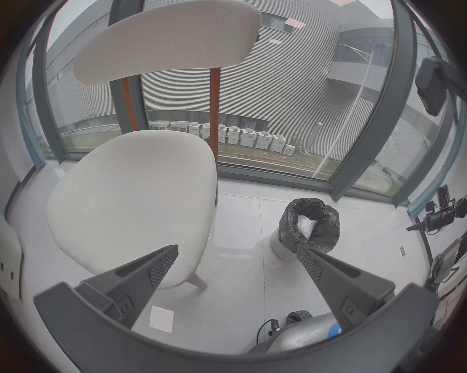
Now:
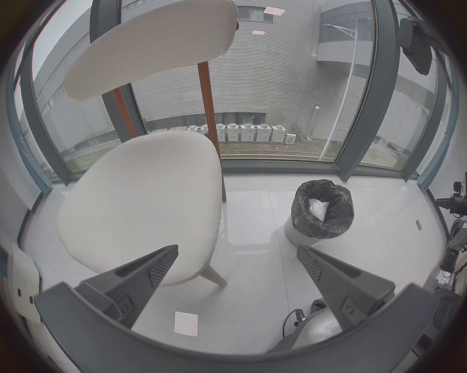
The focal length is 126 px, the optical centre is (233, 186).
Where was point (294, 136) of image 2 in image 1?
[293, 148]
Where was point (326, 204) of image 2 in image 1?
[314, 222]
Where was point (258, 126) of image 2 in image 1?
[259, 133]
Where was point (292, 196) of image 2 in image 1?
[282, 210]
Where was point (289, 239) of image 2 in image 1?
[273, 250]
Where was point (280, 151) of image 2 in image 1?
[277, 160]
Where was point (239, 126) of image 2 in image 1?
[241, 130]
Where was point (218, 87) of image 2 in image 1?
[225, 89]
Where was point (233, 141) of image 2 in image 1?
[232, 144]
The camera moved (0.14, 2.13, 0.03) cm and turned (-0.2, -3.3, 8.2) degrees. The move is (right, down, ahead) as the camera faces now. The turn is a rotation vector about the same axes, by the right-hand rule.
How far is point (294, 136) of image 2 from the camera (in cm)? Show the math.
Same point in image 1: (293, 148)
Lens distortion: too large to triangulate
Depth by eye ≈ 75.9 cm
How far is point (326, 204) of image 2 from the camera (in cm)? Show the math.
Same point in image 1: (314, 222)
Lens distortion: too large to triangulate
Depth by eye ≈ 46.2 cm
